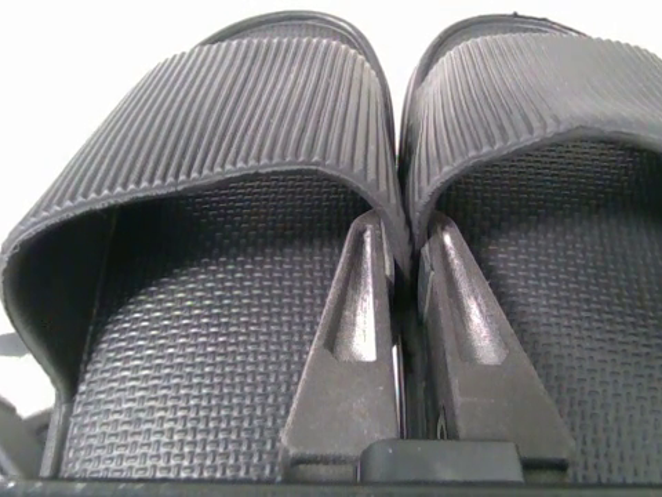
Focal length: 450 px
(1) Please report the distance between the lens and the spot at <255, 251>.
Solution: approx. 12.5 cm
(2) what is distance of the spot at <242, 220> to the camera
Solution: approx. 12.8 cm
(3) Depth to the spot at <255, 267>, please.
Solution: approx. 12.3 cm
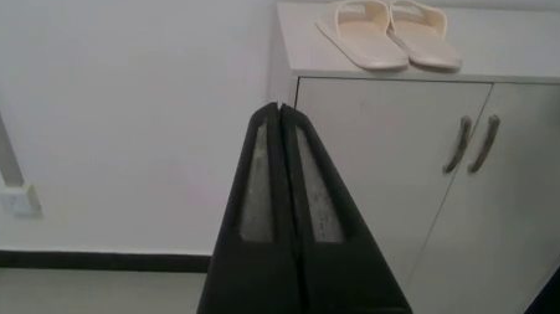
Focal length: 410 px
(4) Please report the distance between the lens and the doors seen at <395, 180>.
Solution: approx. 54.8 cm
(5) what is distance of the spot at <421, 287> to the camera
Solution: approx. 71.4 cm
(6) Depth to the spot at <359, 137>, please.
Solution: approx. 49.6 cm
